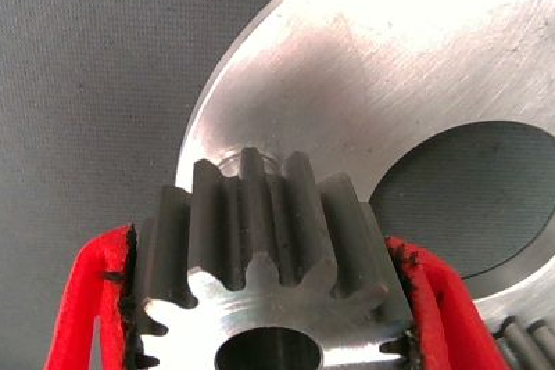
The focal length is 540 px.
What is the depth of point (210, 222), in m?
0.079
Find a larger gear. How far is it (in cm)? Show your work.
Position in the image: (271, 301)
Opposite edges: (138, 300), (400, 287)
Size in pixels = √((400 - 138)² + (300 - 287)²) = 262 px
Physical size ≈ 3.8 cm
Depth = focal length × physical size / size in pixels = 540 × 3.8 / 262 = 7.8 cm
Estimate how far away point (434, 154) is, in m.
0.123
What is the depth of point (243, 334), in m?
0.088
